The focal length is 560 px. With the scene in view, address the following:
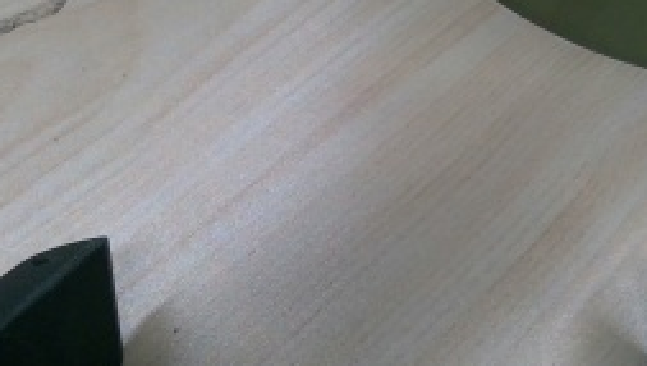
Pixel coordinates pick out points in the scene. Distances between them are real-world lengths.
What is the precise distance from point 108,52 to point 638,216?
0.12 meters

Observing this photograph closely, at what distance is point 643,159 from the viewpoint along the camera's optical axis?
115mm

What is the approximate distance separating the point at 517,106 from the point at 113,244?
0.09m

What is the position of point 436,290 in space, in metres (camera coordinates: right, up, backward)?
(0.021, -0.020, -0.102)

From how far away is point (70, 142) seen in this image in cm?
12.0

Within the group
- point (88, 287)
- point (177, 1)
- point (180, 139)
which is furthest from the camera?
point (177, 1)

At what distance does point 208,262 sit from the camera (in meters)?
0.11

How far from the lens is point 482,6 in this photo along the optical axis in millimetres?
138

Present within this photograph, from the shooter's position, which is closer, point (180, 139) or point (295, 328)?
point (295, 328)

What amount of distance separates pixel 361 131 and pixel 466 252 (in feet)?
0.11

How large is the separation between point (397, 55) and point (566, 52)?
1.55 inches

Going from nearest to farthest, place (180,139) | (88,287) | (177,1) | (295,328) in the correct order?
(88,287)
(295,328)
(180,139)
(177,1)

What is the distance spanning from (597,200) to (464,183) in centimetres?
2.7

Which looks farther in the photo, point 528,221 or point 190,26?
point 190,26

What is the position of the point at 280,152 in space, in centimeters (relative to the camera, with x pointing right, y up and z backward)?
(-0.9, 0.6, -11.8)

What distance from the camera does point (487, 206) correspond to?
0.362 ft

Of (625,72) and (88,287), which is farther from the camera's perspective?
(625,72)

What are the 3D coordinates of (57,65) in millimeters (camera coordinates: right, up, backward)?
(-61, 27, -131)

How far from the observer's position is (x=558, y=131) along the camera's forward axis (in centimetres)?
11.9

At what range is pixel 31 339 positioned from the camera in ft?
0.21

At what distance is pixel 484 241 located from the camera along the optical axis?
0.349 ft

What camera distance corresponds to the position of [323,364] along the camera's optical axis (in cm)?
9.6

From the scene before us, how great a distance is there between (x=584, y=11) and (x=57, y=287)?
11.8 centimetres
